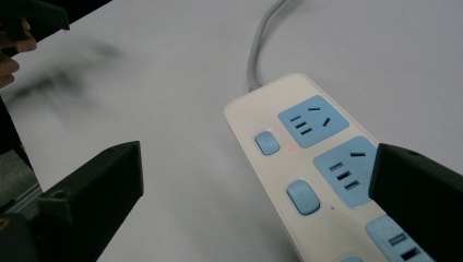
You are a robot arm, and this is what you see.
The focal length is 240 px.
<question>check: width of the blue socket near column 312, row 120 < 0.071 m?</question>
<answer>Yes.</answer>
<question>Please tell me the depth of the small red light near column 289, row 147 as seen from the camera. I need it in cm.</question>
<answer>14.4 cm.</answer>
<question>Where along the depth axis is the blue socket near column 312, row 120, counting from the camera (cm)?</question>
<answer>15.2 cm.</answer>
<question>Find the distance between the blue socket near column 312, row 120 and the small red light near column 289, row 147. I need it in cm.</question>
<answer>2.5 cm.</answer>
